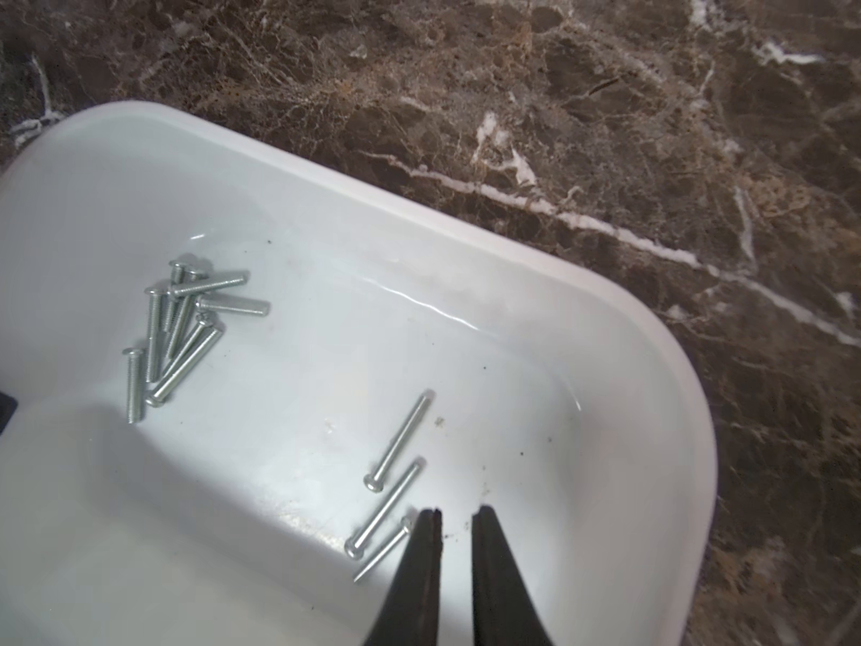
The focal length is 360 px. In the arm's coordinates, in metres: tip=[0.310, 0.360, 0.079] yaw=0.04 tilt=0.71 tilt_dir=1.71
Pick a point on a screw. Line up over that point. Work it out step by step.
Screw: pixel (373, 481)
Where the gripper would land: (464, 488)
Gap right in the image ≈ -0.039 m
Gap up in the image ≈ 0.003 m
Image right, in the arm's axes = (cos(yaw), sin(yaw)) = (cos(0.04), sin(0.04)) = (0.999, 0.040)
Image up, in the arm's axes = (-sin(yaw), cos(yaw)) = (-0.040, 0.999)
Move = gap right * image right + gap up * image up = -0.039 * (0.999, 0.040) + 0.003 * (-0.040, 0.999) = (-0.039, 0.001) m
Target = tip + move = (0.310, 0.360) + (-0.039, 0.001) = (0.271, 0.361) m
Distance to move = sqrt((-0.039)^2 + 0.001^2) = 0.039 m
Lined up to begin with (within 0.02 m)? 0.039 >= 0.02, so no
